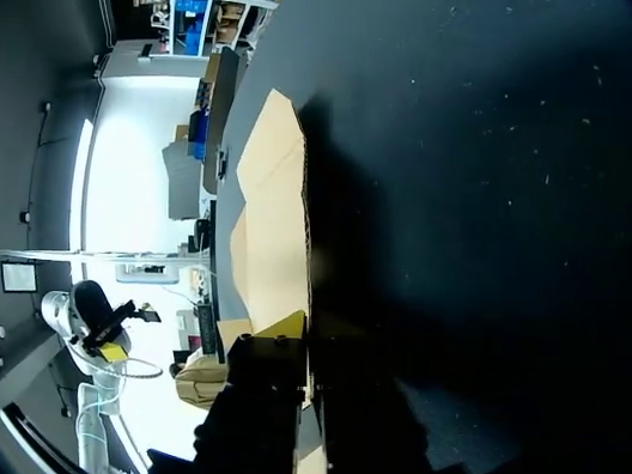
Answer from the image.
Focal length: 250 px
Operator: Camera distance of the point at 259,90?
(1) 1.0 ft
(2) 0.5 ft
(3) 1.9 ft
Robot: 1
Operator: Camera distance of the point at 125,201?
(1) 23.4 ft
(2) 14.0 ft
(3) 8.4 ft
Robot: 3
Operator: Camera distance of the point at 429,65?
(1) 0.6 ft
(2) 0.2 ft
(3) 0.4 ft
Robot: 2
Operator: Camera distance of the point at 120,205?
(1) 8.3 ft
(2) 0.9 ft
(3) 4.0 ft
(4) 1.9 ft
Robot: 1
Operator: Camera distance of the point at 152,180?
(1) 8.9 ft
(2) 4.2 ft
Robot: 1
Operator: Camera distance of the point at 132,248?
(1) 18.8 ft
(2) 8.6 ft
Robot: 2
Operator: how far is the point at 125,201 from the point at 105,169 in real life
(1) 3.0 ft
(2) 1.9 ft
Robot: 2
